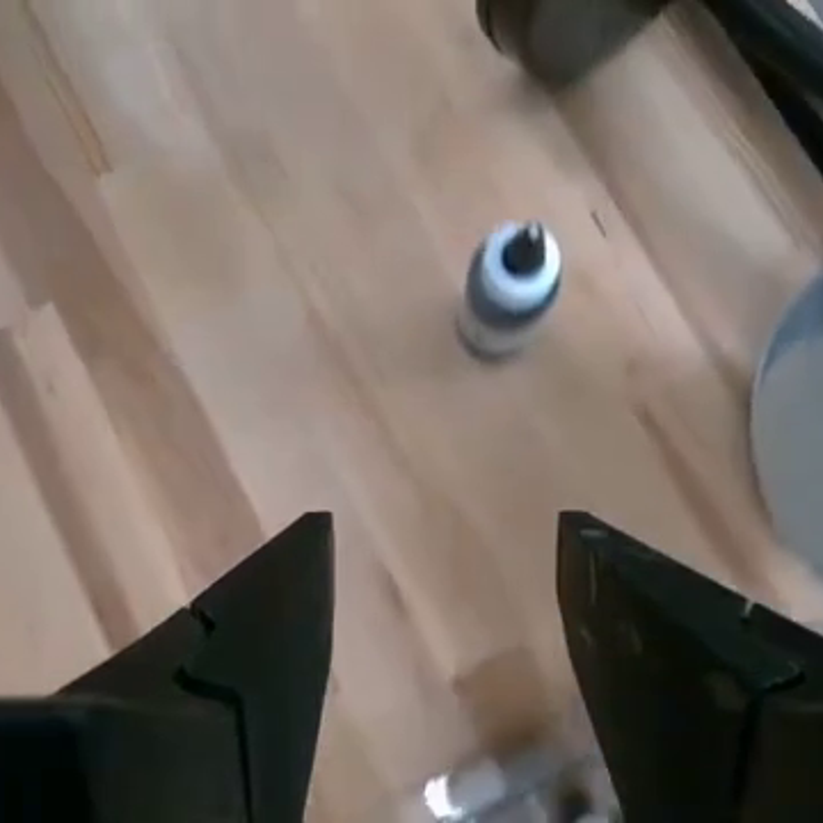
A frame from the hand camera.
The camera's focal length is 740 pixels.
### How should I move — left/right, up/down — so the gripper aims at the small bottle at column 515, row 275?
right: 0.036 m / up: 0.010 m

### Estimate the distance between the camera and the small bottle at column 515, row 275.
0.260 m

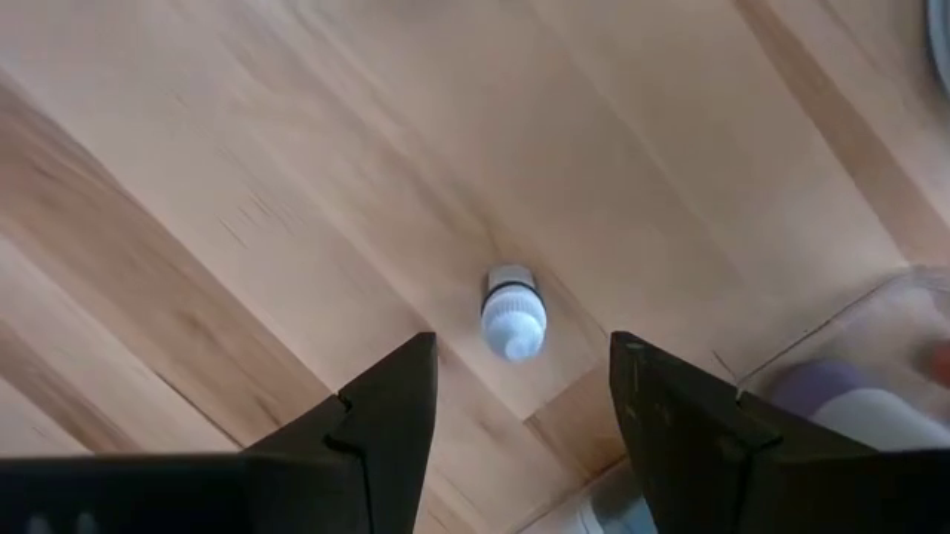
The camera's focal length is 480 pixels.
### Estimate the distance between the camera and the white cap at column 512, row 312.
0.124 m

